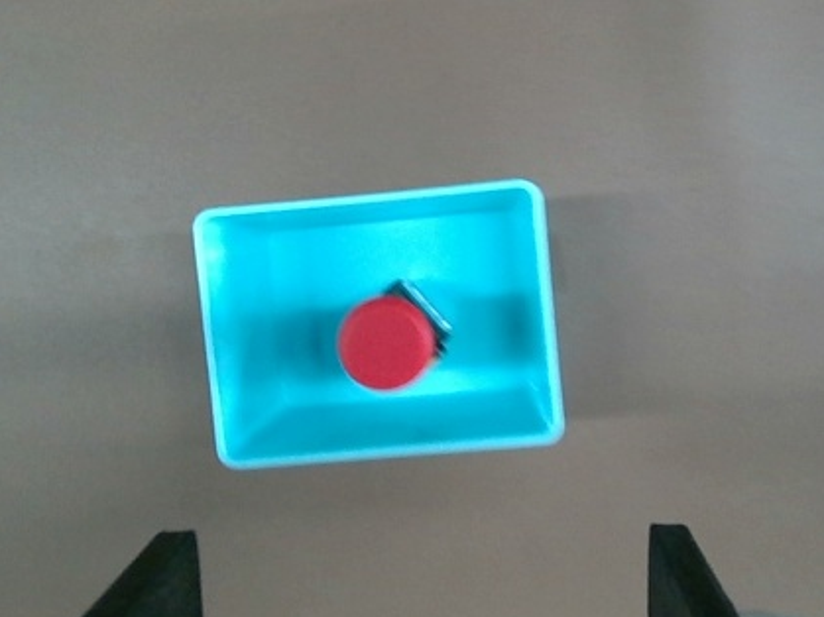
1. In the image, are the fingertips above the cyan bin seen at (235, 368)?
No.
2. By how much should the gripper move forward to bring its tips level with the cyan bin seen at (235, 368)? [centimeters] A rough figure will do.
17cm from the fingertips.
